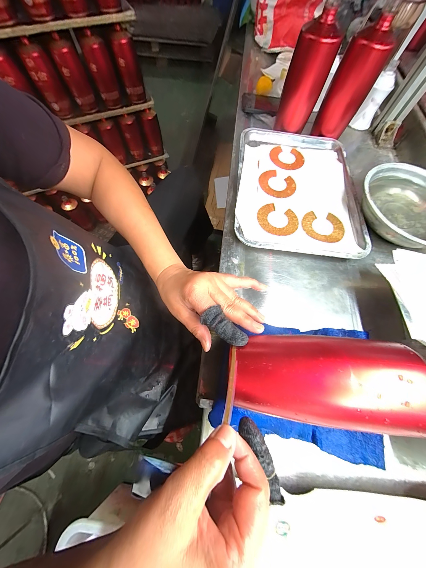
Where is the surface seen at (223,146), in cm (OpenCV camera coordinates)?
(6.2, -83.9, 115.8)

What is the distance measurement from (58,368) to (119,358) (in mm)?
72

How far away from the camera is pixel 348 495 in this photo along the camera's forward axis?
0.42 metres

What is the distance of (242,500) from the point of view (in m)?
0.13

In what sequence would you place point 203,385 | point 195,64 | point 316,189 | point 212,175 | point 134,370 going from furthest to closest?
1. point 195,64
2. point 212,175
3. point 316,189
4. point 134,370
5. point 203,385

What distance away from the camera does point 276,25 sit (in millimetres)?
651

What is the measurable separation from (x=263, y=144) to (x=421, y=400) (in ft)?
1.79

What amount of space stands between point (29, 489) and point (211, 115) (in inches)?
103.41

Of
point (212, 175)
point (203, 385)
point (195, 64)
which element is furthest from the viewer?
point (195, 64)

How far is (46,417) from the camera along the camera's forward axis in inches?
6.10

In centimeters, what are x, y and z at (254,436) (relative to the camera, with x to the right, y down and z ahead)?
(3.6, 13.0, 16.1)

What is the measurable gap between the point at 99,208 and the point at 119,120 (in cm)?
83.4

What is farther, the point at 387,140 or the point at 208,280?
the point at 387,140

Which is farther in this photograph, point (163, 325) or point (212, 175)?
point (212, 175)

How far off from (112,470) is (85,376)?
90.6cm

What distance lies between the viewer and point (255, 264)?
343mm

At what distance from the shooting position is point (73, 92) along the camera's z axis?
0.71 m

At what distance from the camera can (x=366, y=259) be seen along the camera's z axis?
0.37m

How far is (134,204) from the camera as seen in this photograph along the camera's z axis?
0.29m

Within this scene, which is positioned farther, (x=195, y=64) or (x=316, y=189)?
(x=195, y=64)

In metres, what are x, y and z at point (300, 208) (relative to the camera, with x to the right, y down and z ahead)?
(0.184, -0.159, 0.398)

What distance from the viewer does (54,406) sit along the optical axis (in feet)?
0.53

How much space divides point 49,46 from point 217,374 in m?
1.10
